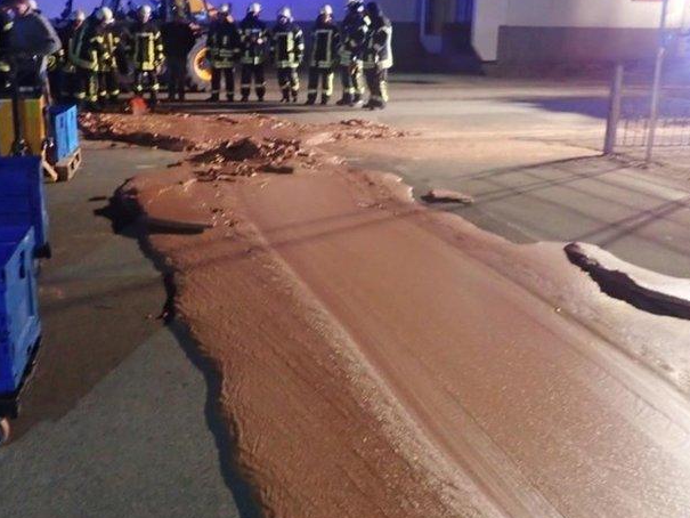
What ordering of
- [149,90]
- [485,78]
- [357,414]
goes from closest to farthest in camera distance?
[357,414] < [149,90] < [485,78]

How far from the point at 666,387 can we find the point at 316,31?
1370cm

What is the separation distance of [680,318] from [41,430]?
399 cm

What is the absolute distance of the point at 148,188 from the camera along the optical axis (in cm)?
913

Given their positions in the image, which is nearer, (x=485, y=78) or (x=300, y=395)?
(x=300, y=395)

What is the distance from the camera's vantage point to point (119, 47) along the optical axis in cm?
1679

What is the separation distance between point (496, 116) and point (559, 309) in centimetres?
1147

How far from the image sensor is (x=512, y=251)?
7.20 meters

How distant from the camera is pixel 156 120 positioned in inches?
570

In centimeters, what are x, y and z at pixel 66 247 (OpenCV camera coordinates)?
(-231, -10, 727)

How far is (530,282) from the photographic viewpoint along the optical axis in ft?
21.1

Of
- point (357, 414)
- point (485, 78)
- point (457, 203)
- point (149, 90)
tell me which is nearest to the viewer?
point (357, 414)

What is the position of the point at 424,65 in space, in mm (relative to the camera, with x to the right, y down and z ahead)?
(2763, -6703, 30641)

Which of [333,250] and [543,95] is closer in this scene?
[333,250]

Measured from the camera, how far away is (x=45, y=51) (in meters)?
9.47

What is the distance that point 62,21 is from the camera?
64.9 ft

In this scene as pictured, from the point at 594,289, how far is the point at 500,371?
1.75m

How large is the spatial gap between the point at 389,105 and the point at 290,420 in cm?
1460

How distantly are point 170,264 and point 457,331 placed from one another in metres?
2.41

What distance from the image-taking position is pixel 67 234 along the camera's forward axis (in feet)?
25.1

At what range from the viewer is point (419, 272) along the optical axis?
6560 millimetres

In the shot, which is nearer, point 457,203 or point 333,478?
point 333,478

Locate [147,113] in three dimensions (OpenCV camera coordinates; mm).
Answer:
(-3506, -2584, 15557)
